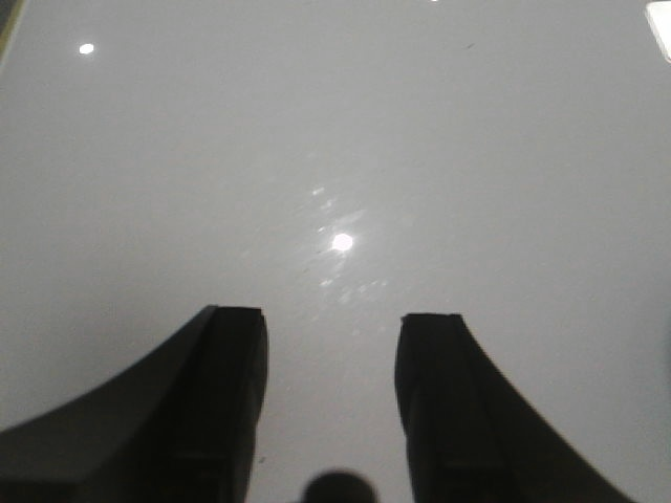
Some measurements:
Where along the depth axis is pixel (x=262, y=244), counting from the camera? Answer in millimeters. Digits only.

396

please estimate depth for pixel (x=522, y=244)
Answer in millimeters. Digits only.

373

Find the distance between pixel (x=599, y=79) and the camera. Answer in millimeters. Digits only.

442

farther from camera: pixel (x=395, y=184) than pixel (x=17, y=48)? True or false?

False.

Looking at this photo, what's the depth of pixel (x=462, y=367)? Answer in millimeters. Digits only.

96

